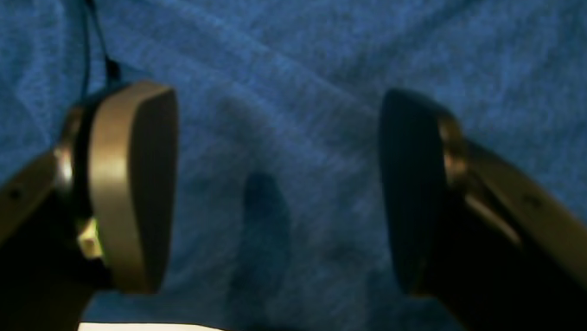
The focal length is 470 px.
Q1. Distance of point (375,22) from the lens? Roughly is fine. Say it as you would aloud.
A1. Nineteen centimetres.

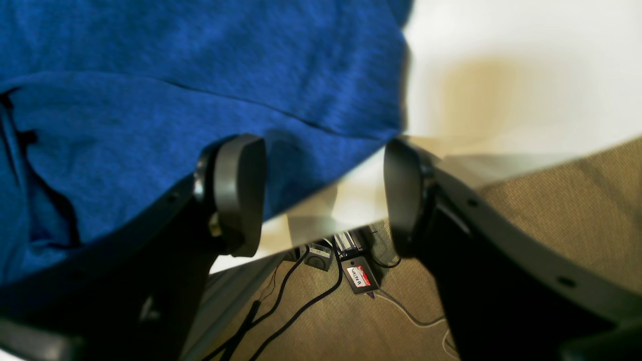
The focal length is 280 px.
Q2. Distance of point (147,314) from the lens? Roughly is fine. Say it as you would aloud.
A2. Six centimetres.

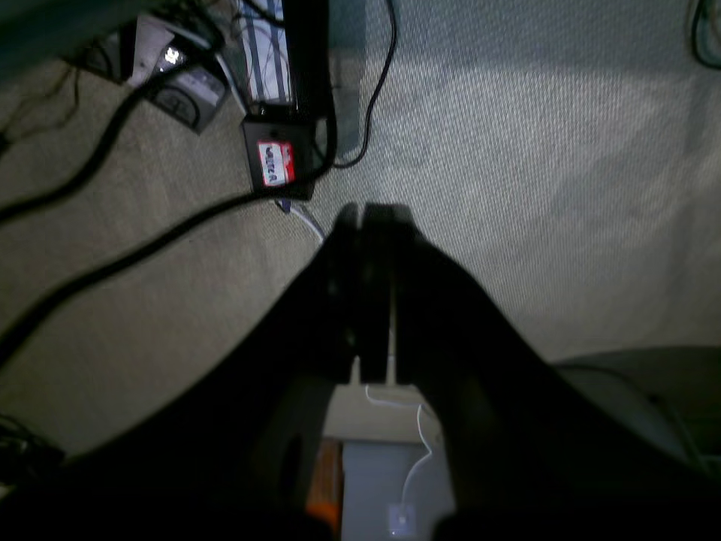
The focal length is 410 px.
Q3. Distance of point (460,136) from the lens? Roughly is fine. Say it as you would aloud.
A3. Sixty-two centimetres.

